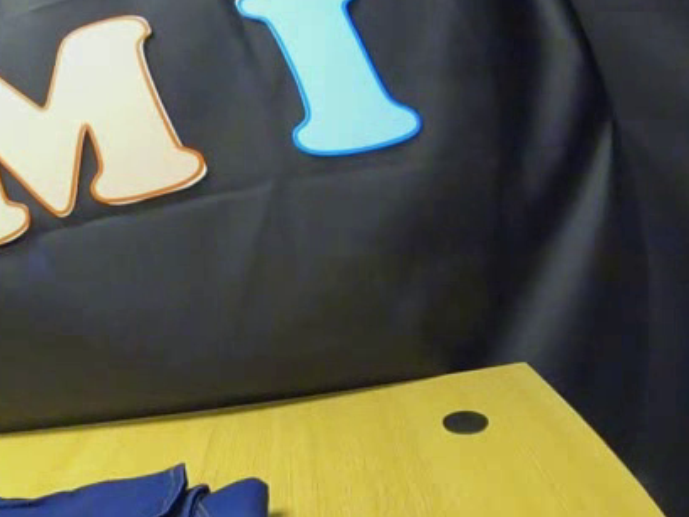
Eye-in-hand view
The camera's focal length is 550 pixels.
Tell me if the point at [337, 472] is beyond 10 inches from the camera.
Answer: Yes.
Is the point at [174, 421] at a shallower depth than the point at [499, 341]?
Answer: Yes.
Taking depth into account, what's the distance between the point at [184, 147] and the point at [337, 472] (inches)?
Answer: About 18.5 inches.
